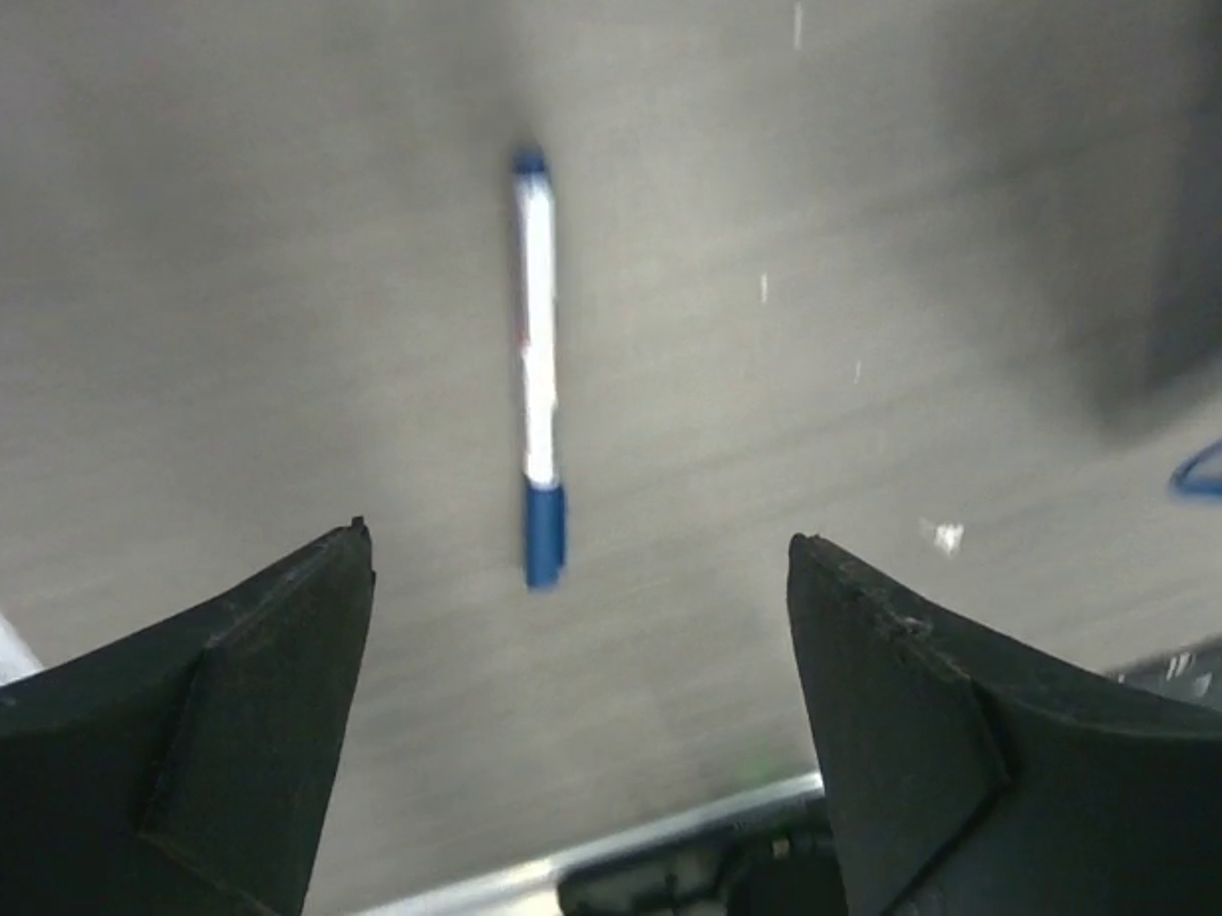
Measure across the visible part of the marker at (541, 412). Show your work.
Actual span: about 14.5 cm
Opposite edges: (534, 149), (546, 586)
Span in pixels = sqrt((546 - 534)^2 + (586 - 149)^2) = 437 px
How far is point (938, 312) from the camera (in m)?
0.283
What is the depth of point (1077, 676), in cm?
8.2
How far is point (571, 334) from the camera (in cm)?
27.0
